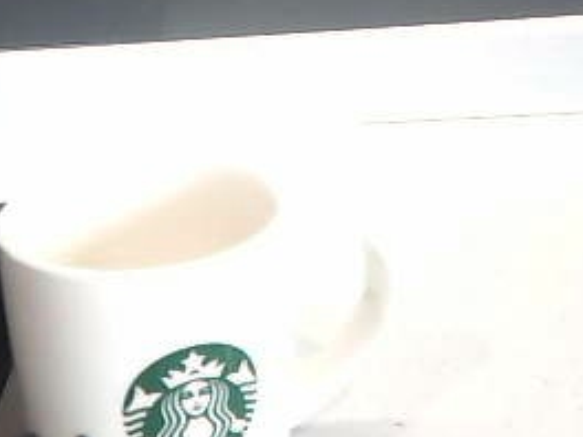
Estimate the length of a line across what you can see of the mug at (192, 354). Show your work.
Physical span ≈ 11.4 cm
Endpoints: (15, 380), (374, 329)
Span in pixels = √((374 − 15)² + (380 − 329)²) = 363 px
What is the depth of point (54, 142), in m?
0.623
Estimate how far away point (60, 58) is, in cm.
61.8
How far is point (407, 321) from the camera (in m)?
0.390
